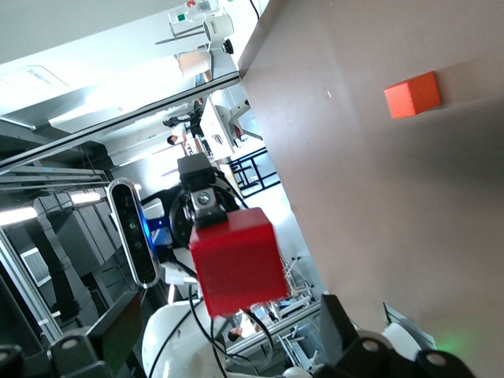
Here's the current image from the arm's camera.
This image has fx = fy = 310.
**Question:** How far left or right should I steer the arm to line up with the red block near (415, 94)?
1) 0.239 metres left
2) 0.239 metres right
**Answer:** 2)

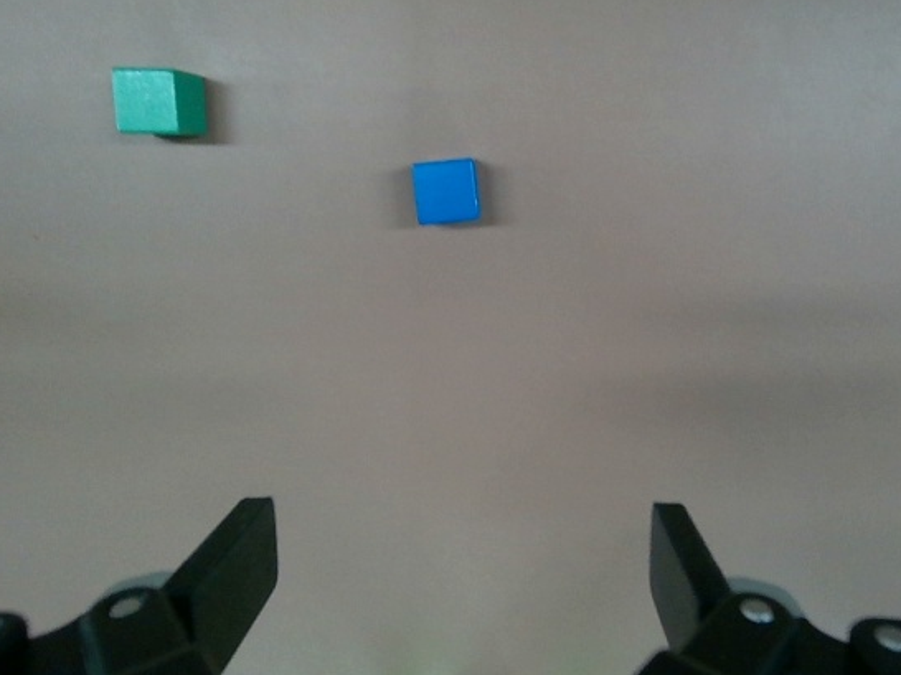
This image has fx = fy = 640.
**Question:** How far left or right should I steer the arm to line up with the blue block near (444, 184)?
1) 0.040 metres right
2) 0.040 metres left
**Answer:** 2)

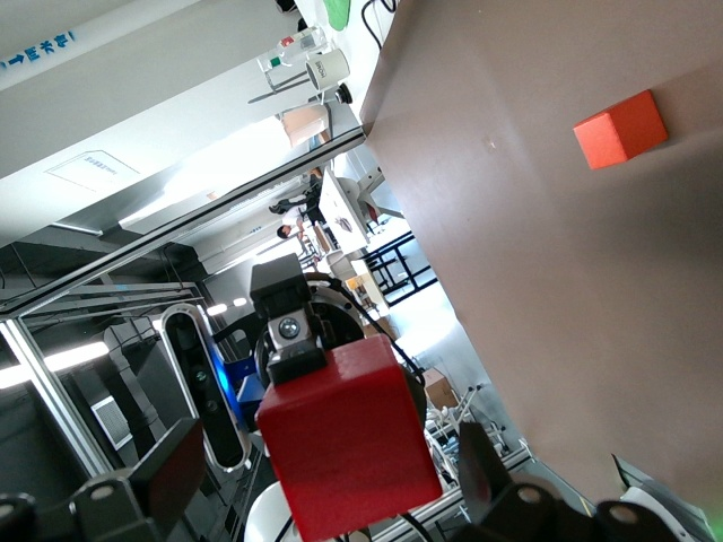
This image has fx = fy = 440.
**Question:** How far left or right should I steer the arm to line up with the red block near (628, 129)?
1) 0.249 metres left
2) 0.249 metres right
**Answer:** 2)

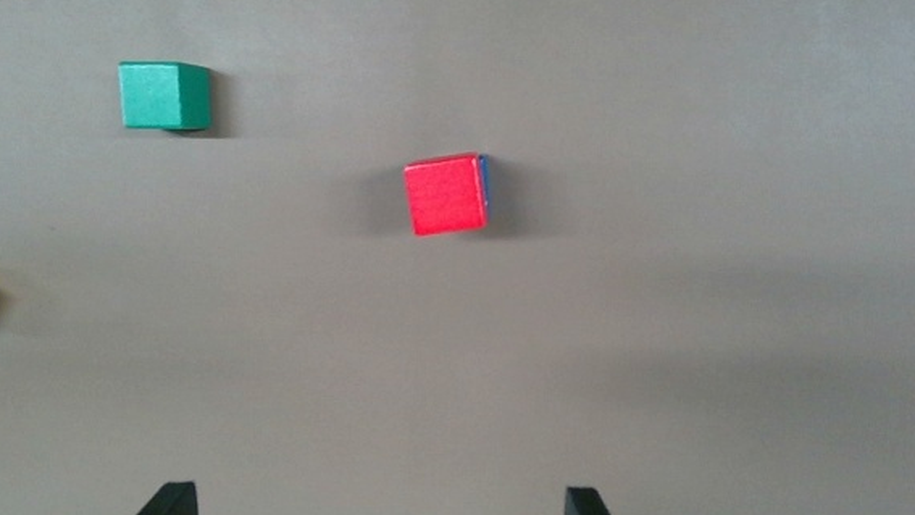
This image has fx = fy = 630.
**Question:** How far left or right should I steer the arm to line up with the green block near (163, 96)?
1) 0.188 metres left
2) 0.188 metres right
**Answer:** 1)

